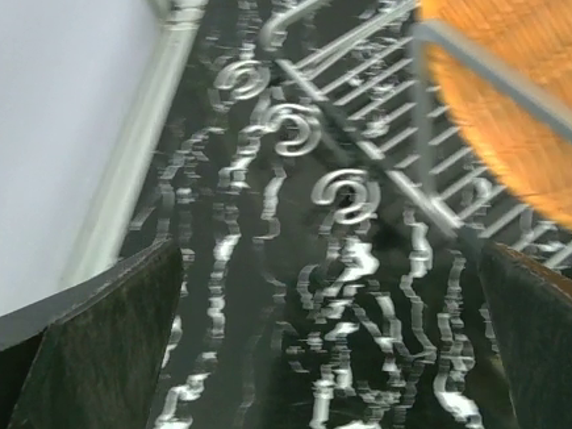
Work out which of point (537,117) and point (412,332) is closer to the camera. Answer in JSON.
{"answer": "point (537,117)"}

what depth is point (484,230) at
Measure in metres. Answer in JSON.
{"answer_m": 0.429}

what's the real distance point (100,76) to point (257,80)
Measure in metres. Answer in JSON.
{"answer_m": 0.192}

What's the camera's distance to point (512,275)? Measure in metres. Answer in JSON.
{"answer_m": 0.120}

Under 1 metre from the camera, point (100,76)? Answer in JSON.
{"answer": true}

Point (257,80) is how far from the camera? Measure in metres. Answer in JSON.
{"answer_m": 0.586}

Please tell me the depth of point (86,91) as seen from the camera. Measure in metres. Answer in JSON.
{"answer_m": 0.604}

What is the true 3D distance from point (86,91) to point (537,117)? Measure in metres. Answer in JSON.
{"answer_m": 0.531}

